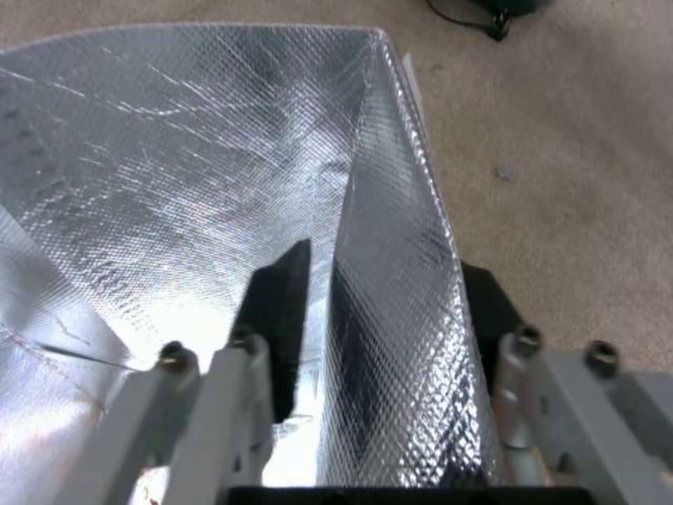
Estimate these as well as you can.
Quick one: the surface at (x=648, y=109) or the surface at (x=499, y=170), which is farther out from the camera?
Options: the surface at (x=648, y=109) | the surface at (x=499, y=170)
the surface at (x=648, y=109)
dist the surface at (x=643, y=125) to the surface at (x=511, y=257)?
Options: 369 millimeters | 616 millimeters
369 millimeters
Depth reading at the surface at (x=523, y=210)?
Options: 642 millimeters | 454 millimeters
454 millimeters
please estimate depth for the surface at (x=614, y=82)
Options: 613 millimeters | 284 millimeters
613 millimeters
